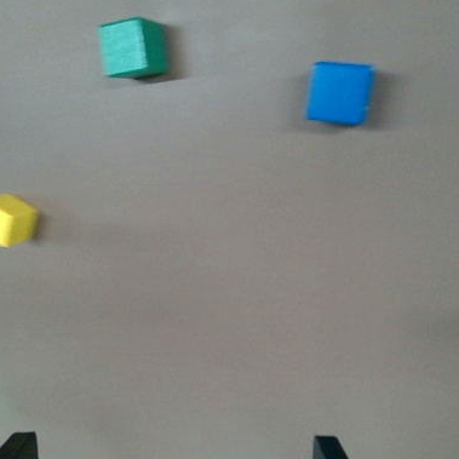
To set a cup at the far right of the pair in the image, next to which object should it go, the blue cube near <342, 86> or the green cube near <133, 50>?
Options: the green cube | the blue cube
the blue cube
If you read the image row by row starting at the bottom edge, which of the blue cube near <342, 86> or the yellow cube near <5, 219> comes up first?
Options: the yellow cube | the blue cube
the yellow cube
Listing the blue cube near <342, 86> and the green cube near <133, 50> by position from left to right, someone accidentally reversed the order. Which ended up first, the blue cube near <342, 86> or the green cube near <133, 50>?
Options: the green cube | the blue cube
the blue cube
